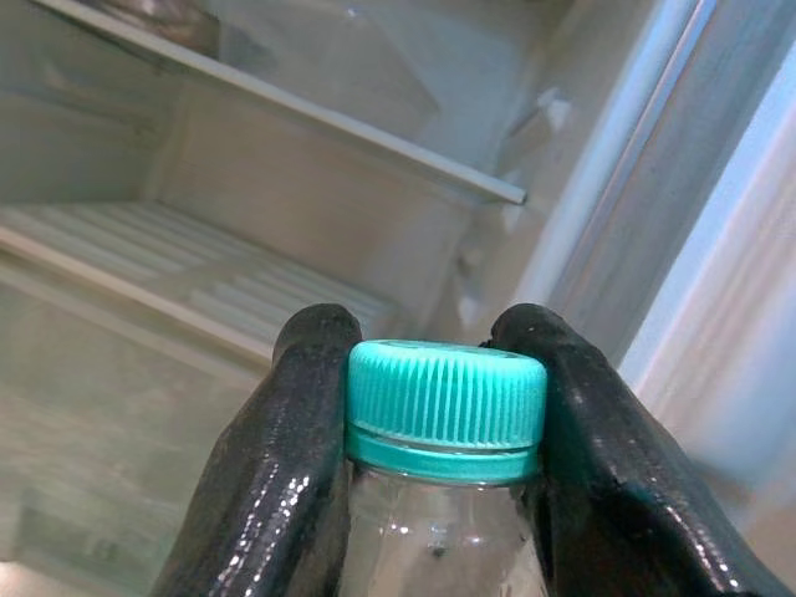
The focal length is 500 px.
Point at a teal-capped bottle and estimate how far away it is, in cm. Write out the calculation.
Position in the image: (443, 417)
Edge pixels: (355, 468), (537, 468)
Apparent size = 537 − 355 = 182 px
Actual size ≈ 2.6 cm
Distance = focal length × actual size ÷ apparent size = 500 × 2.6 ÷ 182 = 7.1 cm
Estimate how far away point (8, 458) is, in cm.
39.1
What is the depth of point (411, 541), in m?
0.071
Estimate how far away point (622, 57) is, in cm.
23.1
